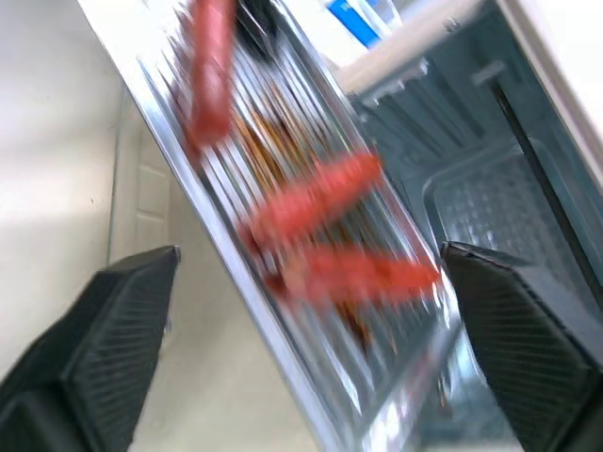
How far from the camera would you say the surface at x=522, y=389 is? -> I'd say 6.9 centimetres.
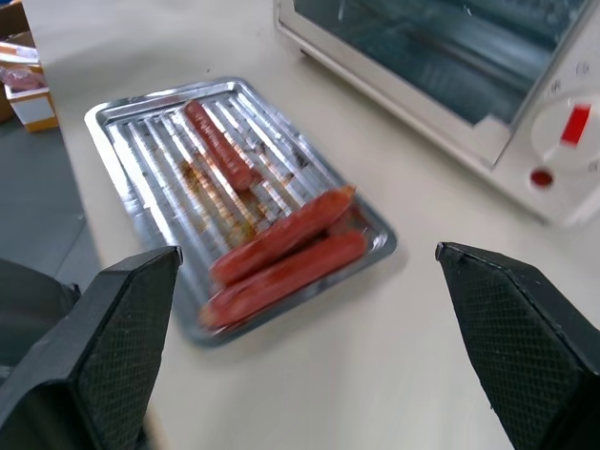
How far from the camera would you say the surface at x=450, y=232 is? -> I'd say 26.0 centimetres.
